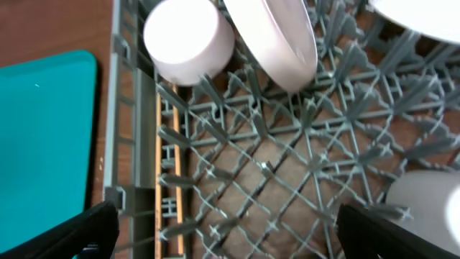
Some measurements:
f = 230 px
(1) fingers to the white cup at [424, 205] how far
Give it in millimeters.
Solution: 178 millimeters
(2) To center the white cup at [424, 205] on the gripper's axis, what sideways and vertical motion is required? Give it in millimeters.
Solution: right by 154 millimeters, down by 59 millimeters
